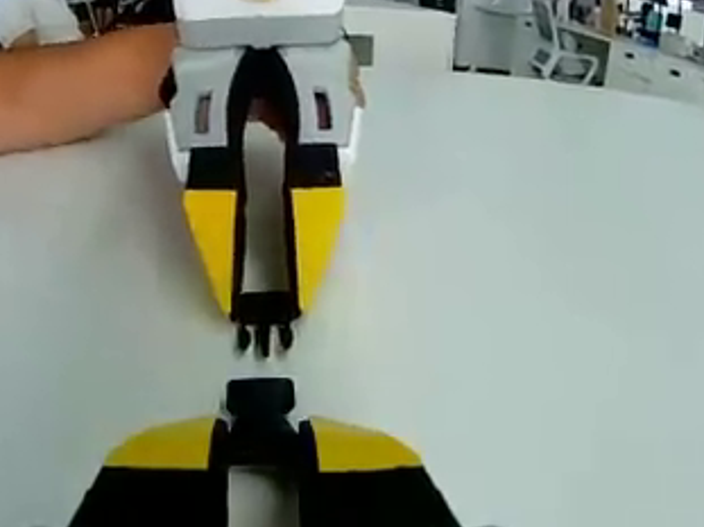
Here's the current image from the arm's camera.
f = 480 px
Tell me: point <132, 62> or the prongs at <263, 338>, which is nearer the camera? Answer in a sentence.
=> In the comparison between point <132, 62> and the prongs at <263, 338>, the closer to the camera is the prongs at <263, 338>.
I need the actual distance from point <132, 62> to the prongs at <263, 338>, not the on-screen one. Measure in meters. Answer in a sentence.
=> As the crow flies, point <132, 62> to the prongs at <263, 338> is 0.227 metres.
Compute the depth of point <637, 7> in camera coordinates. Measure in meters. Answer in a sentence.
=> Along the camera's viewing axis, point <637, 7> is 3.980 metres out.
Please report the distance between the lens and point <462, 442>. Measure in meters. Answer in a sentence.
=> In this image, the depth of point <462, 442> is roughly 0.134 metres.
what is distance of point <476, 482> to the camera
Measure in meters. Answer in a sentence.
=> From where the picture was taken, point <476, 482> is about 0.122 metres away.
Let me know the depth of point <395, 23>. Measure in meters. Answer in a sentence.
=> Point <395, 23> is at a depth of 1.940 metres.
